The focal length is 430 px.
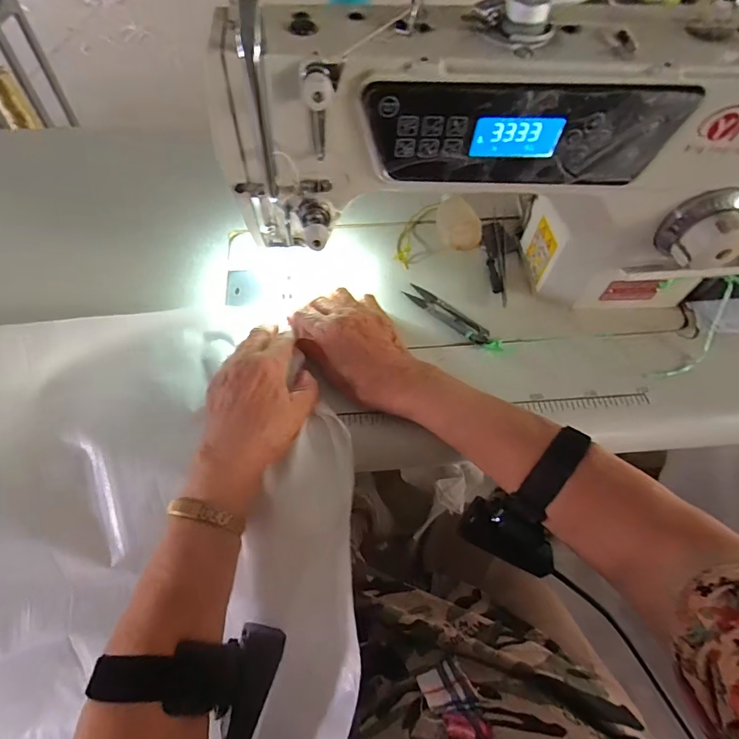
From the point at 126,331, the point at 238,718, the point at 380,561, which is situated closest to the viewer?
the point at 238,718

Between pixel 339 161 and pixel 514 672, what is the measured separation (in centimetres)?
43.9

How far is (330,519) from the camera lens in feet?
1.150

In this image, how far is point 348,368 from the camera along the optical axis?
1.153 ft

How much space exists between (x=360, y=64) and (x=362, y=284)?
0.215m

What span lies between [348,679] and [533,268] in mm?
411

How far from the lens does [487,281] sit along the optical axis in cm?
45.6

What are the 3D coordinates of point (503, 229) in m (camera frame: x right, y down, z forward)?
(0.146, -0.152, 0.494)

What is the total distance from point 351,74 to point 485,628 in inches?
18.80

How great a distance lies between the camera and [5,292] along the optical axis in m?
0.729

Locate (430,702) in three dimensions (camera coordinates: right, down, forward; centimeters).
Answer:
(4.9, 27.4, 34.1)

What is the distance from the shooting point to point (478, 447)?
32.6 cm

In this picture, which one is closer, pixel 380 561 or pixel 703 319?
pixel 703 319

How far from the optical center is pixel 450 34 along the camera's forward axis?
28.0 centimetres

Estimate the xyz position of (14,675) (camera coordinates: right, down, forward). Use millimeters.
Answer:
(-280, 241, 315)

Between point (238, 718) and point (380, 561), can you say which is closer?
point (238, 718)

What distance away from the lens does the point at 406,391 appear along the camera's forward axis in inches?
13.30

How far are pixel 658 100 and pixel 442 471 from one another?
0.408 metres

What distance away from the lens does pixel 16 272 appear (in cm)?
74.6

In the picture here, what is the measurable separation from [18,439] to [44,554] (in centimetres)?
9.3

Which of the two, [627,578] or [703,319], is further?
[703,319]

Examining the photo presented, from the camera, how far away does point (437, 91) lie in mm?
272

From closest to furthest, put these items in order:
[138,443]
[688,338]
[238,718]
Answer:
[238,718] < [138,443] < [688,338]
